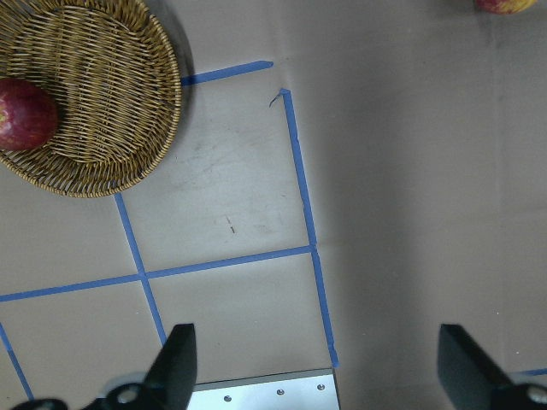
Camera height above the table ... 48.6 cm
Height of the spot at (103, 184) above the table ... 3.2 cm
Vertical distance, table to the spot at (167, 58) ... 3.1 cm
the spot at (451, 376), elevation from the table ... 38.0 cm
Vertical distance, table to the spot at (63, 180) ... 3.0 cm
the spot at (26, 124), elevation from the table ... 7.0 cm
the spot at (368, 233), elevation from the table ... 0.0 cm
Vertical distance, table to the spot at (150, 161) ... 3.7 cm
